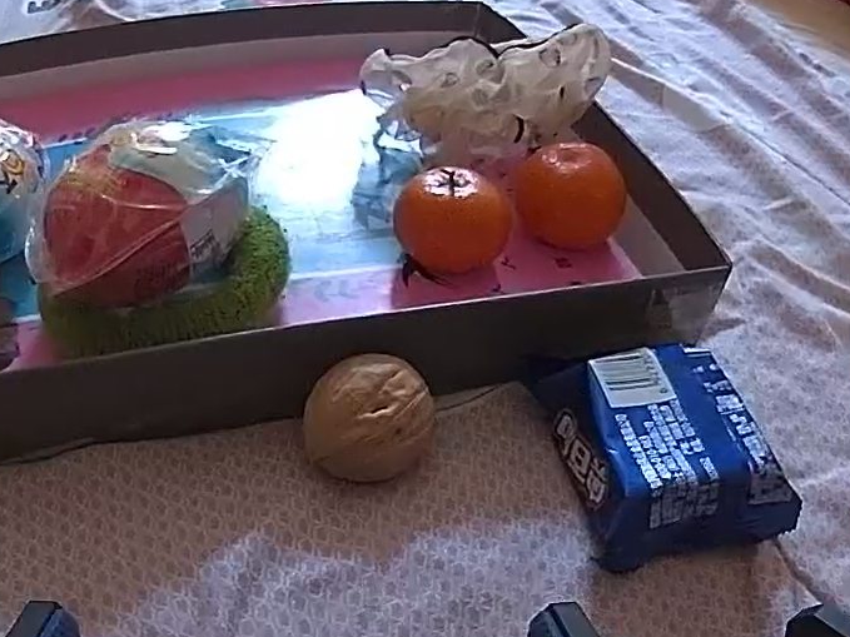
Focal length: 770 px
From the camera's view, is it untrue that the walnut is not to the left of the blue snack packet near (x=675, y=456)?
yes
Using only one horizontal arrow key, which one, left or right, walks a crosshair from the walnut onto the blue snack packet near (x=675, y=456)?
right
